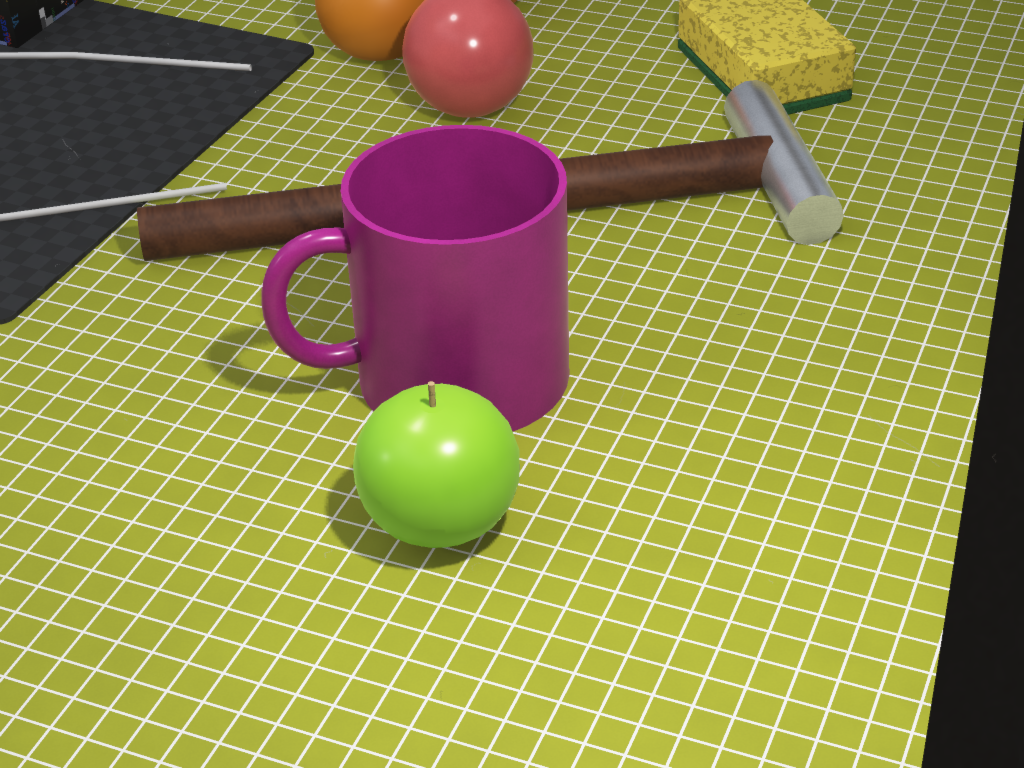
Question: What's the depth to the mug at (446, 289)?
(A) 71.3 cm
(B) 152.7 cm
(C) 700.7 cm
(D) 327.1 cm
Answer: (A)

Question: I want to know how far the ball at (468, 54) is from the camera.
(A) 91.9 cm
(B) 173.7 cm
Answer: (A)

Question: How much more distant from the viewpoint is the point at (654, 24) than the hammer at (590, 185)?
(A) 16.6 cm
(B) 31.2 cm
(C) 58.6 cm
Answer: (A)

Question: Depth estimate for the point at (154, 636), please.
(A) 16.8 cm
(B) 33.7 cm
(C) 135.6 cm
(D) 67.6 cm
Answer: (D)

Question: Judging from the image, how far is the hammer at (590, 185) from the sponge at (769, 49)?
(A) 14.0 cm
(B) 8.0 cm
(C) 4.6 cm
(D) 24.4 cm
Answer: (A)

